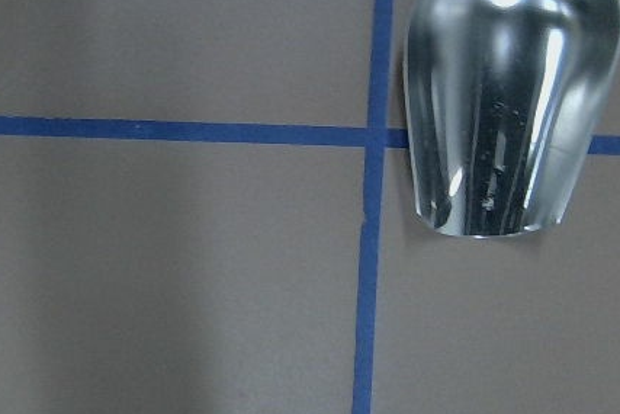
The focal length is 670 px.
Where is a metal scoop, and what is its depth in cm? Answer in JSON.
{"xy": [510, 87], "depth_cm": 32.0}
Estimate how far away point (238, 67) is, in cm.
35.2
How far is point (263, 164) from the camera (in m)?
0.353
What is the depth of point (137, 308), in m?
0.360
